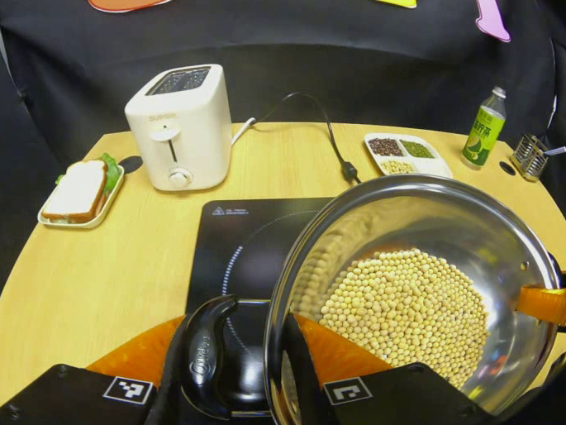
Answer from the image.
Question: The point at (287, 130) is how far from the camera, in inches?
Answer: Looks like 20.1 in.

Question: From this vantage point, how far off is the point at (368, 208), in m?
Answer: It's about 0.189 m away.

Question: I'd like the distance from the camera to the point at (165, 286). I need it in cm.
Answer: Estimated at 26.0 cm.

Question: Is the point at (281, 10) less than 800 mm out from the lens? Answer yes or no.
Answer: Yes.

